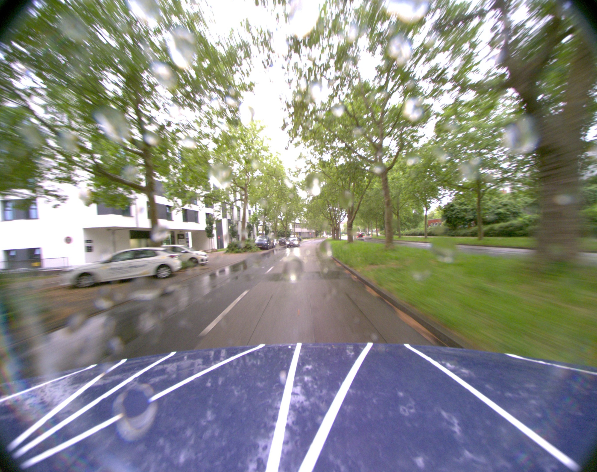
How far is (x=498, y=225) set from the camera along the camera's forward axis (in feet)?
98.0

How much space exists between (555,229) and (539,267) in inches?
33.3

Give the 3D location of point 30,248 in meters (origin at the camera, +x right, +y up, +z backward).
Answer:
(-26.73, -0.98, -20.80)

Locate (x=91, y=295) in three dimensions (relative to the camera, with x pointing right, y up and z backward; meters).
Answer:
(-7.55, -2.07, -7.59)

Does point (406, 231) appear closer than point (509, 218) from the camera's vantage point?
No

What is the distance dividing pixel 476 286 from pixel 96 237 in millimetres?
31136

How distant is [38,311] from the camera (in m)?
4.79

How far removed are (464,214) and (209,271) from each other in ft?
131

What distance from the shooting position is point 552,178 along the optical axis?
4.23m

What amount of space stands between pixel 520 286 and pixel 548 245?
1019mm

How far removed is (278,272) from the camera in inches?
396

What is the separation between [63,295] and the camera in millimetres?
7754

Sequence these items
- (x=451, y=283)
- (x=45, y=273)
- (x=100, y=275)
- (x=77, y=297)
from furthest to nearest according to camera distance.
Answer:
(x=45, y=273) → (x=100, y=275) → (x=77, y=297) → (x=451, y=283)

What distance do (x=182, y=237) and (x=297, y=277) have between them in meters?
32.6

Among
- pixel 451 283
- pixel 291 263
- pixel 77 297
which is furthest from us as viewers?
pixel 291 263

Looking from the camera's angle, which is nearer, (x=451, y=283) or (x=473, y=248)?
(x=451, y=283)

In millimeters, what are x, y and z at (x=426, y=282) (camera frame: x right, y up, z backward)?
(3579, -1235, -5921)

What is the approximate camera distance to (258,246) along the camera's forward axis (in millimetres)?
28524

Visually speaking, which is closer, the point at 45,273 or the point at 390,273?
the point at 390,273

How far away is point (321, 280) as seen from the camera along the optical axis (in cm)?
886

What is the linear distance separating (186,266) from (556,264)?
13.9m

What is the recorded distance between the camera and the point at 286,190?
33629 millimetres

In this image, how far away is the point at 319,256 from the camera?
20.3 metres
